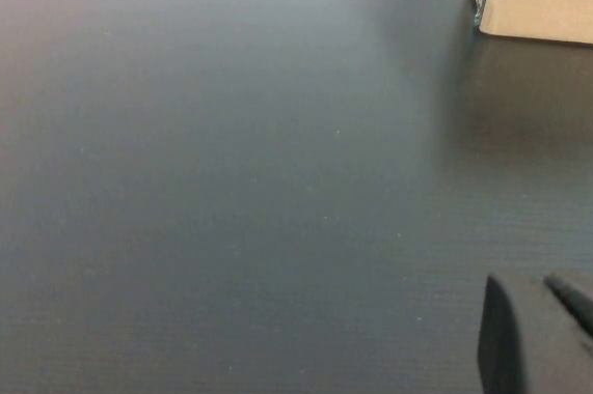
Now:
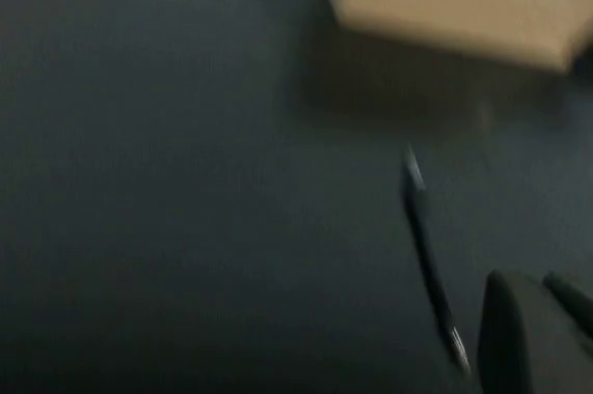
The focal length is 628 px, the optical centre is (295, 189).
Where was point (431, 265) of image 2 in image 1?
out of view
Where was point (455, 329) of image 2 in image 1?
out of view
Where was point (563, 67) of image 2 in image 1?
out of view
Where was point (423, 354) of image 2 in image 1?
out of view
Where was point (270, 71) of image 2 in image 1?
[427, 80]
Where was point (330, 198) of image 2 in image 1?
[516, 174]
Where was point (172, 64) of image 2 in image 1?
[329, 82]
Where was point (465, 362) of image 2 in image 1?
out of view
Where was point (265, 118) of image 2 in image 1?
[429, 114]
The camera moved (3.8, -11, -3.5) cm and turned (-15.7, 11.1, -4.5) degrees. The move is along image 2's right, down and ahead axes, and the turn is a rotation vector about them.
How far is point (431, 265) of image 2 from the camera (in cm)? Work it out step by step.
In image 1: out of view, so can't triangulate
Depth by eye ≈ 39.4 cm
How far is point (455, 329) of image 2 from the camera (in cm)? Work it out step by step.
In image 1: out of view, so can't triangulate
Depth by eye ≈ 37.2 cm
